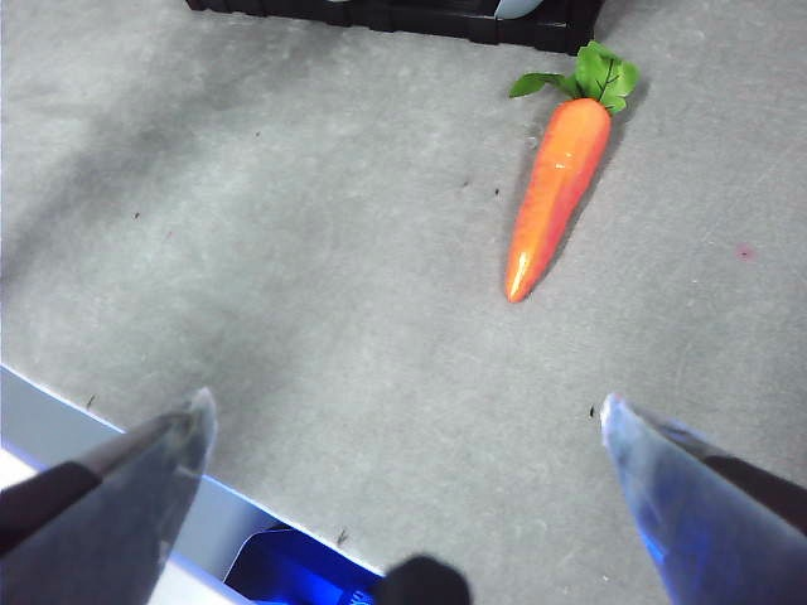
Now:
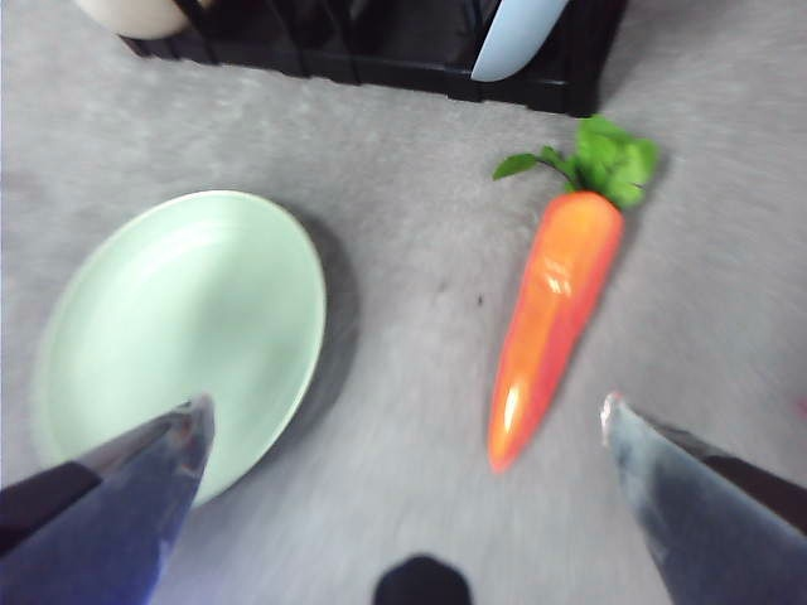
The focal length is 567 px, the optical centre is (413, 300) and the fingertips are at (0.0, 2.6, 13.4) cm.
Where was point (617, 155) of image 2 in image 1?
[608, 75]
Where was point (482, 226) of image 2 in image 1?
[498, 137]
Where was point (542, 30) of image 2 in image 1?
out of view
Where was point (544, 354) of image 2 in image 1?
[550, 216]
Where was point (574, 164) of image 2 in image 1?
[575, 80]
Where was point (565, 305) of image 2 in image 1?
[567, 180]
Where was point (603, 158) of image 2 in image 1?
[597, 77]
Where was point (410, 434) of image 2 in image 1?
[441, 288]
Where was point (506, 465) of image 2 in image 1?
[519, 301]
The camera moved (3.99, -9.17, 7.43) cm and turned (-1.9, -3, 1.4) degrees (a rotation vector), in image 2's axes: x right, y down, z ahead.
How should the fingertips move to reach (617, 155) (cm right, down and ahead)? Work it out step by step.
Match in image 1: (608, 75)
Lens distortion: small
With the camera's turn undone = (608, 75) rotated by (1.9, 3, -1.4) degrees = (639, 43)
Parallax in y = 43 - 155 = -112 px
Pixels from centre = 43 - 300 = -257 px
Depth = (focal length * move down - pixels from centre * move ahead) / parallax = (567 * (-9.17) - (-257) * 7.43) / (-112) = (-5199.39 - (-1909.51)) / (-112) = -3289.88 / (-112) = 29.4 cm
Right of the camera = (x - centre x) * depth / focal length = (617 - 413) * 29.4 / 567 = 10.6 cm
Down from the camera = (y - centre y) * depth / focal length = (155 - 300) * 29.4 / 567 = -7.5 cm
Offset = (right, down, depth) - fingertips = (10.6, -7.5, 29.4) - (0.0, 2.6, 13.4) = (10.6, -10.1, 16.0) cm
Is that point where the fingertips would close? no
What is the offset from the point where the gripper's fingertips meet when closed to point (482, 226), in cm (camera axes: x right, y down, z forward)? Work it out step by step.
Match in image 1: (498, 137)
Lens distortion: small
With the camera's turn undone = (498, 137) rotated by (1.9, 3, -1.4) degrees = (525, 112)
Parallax in y = 112 - 226 = -114 px
Pixels from centre = 112 - 300 = -188 px
Depth = (focal length * move down - pixels from centre * move ahead) / parallax = (567 * (-9.17) - (-188) * 7.43) / (-114) = (-5199.39 - (-1396.84)) / (-114) = -3802.55 / (-114) = 33.4 cm
Right of the camera = (x - centre x) * depth / focal length = (482 - 413) * 33.4 / 567 = 4.1 cm
Down from the camera = (y - centre y) * depth / focal length = (226 - 300) * 33.4 / 567 = -4.4 cm
Offset = (right, down, depth) - fingertips = (4.1, -4.4, 33.4) - (0.0, 2.6, 13.4) = (4.1, -7.0, 20.0) cm
Is that point where the fingertips would close? no
